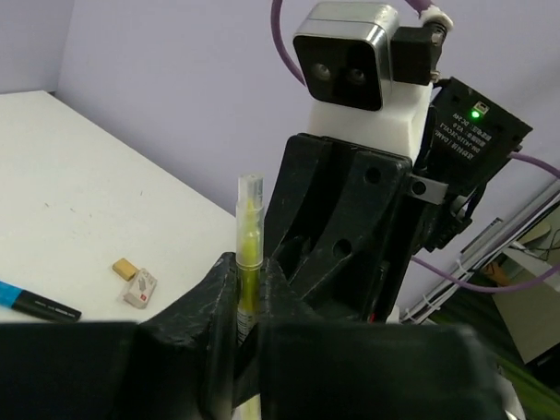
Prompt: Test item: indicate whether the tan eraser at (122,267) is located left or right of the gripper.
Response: Left, no doubt.

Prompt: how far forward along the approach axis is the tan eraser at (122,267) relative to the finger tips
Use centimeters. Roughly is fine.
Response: The tan eraser at (122,267): 21 centimeters.

